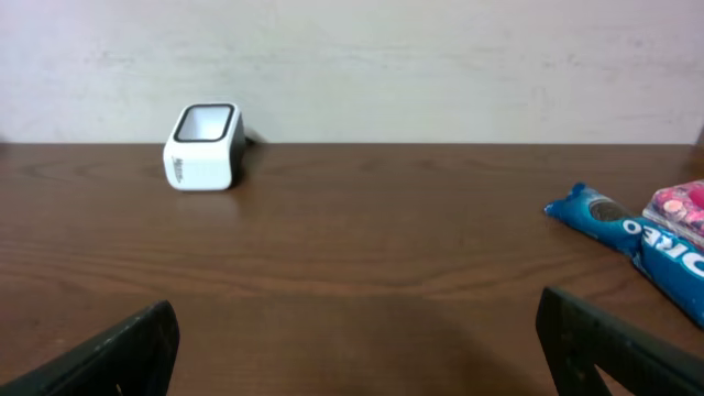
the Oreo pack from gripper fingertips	35.6 centimeters
